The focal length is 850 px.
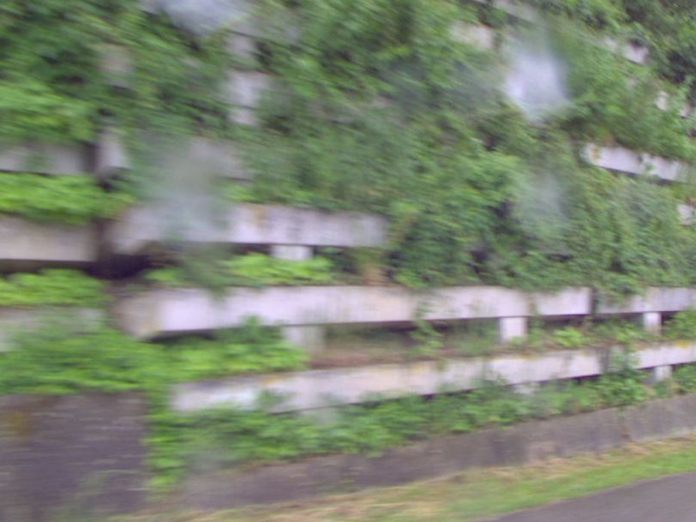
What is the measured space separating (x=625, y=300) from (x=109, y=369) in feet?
18.1

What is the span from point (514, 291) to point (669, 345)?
267 cm

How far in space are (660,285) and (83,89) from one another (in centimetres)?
642

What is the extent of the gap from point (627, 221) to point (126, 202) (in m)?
5.67

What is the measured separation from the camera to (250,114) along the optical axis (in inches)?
273

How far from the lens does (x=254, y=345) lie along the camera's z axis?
5.96 metres

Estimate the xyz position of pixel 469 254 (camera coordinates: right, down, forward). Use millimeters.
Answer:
(1151, -58, 7964)

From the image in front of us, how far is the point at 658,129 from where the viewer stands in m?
10.9

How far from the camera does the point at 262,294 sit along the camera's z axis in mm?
6053

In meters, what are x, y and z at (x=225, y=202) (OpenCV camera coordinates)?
(-0.84, -0.39, 6.00)

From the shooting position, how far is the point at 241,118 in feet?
22.4

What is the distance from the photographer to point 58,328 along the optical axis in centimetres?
528

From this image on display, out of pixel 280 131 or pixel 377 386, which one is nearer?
pixel 377 386

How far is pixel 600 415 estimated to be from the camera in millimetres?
8037

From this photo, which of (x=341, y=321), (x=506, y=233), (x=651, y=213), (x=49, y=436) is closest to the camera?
(x=49, y=436)

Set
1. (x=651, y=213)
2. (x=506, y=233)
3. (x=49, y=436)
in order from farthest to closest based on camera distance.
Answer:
(x=651, y=213) → (x=506, y=233) → (x=49, y=436)

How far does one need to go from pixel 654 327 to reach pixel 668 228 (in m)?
1.30

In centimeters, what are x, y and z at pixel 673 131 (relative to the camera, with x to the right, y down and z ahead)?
(431, -164, 1111)

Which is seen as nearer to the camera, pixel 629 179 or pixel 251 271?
pixel 251 271

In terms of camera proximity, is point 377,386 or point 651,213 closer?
point 377,386

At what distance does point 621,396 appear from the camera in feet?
27.4

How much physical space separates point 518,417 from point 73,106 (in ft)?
14.0

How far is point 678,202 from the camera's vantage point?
1084 centimetres
